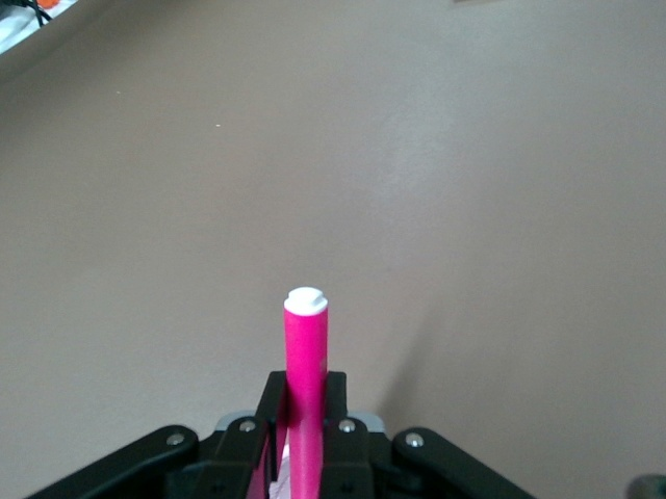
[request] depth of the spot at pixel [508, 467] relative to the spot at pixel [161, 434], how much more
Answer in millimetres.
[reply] 161
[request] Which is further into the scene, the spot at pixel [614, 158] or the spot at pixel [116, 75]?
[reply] spot at pixel [116, 75]
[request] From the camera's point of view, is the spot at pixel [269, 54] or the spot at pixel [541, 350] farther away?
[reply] spot at pixel [269, 54]
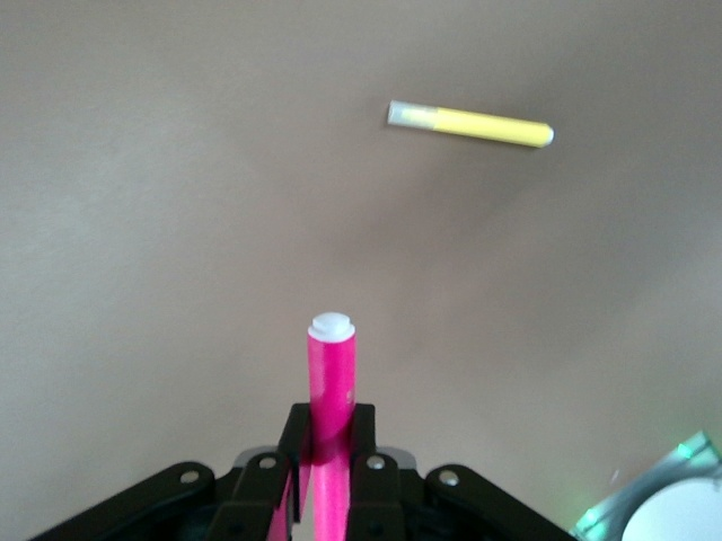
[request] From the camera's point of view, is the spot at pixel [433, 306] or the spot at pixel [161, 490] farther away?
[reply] spot at pixel [433, 306]
